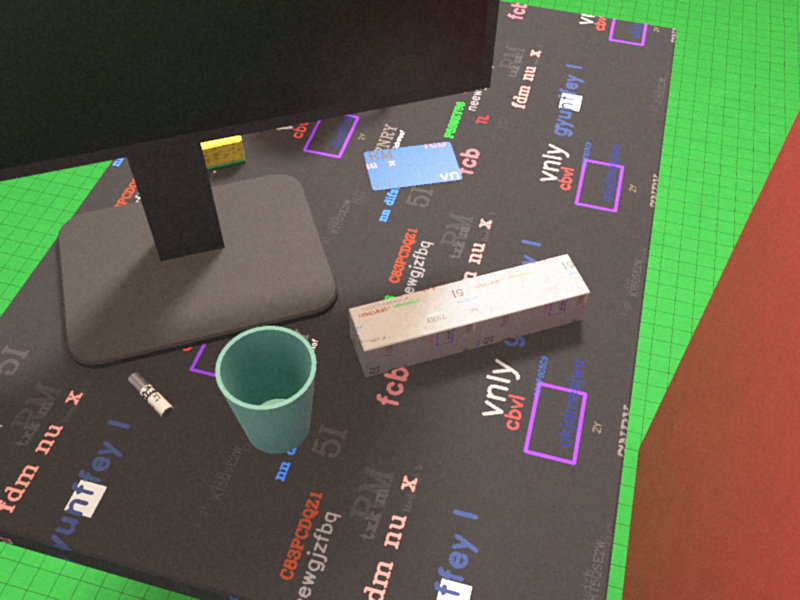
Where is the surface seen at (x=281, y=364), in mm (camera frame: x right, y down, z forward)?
(-86, 47, 615)

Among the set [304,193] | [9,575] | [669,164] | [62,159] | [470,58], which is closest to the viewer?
[62,159]

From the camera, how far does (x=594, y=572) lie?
22.28 inches

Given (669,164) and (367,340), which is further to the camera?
(669,164)

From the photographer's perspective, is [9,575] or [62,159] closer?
[62,159]

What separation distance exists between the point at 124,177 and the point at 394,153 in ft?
0.841

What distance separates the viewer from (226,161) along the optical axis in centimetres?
79.9

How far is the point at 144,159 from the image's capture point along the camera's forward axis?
0.634 metres

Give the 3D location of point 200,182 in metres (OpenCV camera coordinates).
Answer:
(-0.157, -0.093, 0.667)

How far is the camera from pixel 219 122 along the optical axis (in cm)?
61.7

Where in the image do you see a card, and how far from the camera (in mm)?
[412, 166], 809 mm

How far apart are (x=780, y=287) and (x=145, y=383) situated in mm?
668

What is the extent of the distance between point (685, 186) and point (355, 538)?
5.774ft

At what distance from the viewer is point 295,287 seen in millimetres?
703

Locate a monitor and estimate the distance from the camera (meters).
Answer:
(184, 99), 0.593 meters

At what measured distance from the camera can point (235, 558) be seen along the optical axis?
57.0 centimetres

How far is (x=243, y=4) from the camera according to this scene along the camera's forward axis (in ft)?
1.808

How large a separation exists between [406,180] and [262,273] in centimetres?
17.3

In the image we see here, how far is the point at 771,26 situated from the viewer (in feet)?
8.339
